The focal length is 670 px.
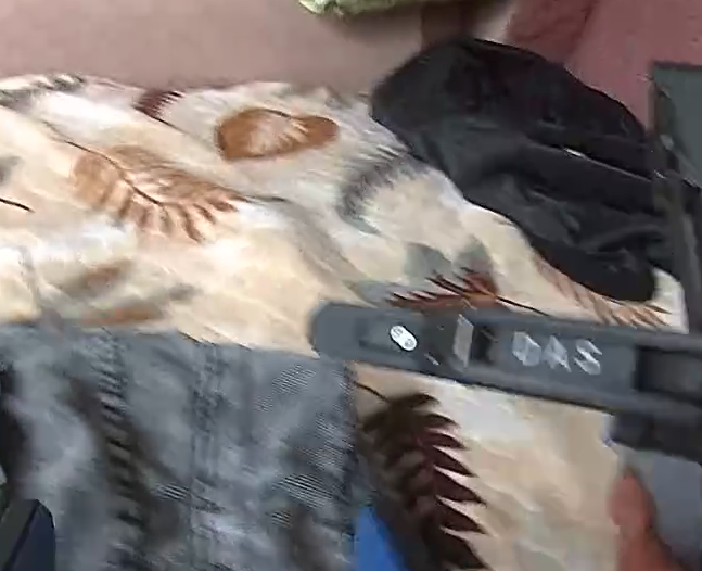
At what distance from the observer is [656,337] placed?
14.2 centimetres

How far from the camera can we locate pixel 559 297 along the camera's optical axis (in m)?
0.52

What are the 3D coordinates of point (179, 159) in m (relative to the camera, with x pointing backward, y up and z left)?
(-0.548, 0.109, 0.143)

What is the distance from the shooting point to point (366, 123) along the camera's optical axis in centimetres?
71.8

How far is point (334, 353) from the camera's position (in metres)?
0.22

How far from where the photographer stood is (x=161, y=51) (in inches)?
27.50

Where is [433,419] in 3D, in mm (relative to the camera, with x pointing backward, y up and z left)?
(-373, -75, -48)

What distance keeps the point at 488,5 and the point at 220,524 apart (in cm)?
84.9

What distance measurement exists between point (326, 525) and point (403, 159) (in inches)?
17.85

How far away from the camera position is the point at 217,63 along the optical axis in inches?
28.96

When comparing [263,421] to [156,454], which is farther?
[263,421]

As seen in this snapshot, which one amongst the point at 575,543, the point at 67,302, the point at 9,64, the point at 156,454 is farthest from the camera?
the point at 9,64

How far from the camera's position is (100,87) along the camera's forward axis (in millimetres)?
644

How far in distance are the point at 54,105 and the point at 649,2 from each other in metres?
0.79

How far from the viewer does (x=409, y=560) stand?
0.10 metres

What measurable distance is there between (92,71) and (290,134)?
23.9 cm

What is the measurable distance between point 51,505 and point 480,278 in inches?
14.94

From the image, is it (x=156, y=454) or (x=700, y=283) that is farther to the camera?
(x=156, y=454)

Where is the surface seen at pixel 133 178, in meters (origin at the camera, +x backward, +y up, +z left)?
(-0.494, 0.085, 0.166)

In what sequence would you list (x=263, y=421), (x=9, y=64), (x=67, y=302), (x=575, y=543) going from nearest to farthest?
(x=263, y=421) < (x=575, y=543) < (x=67, y=302) < (x=9, y=64)

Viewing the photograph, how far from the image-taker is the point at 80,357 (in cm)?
25.5

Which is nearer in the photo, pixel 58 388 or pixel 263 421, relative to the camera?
pixel 58 388
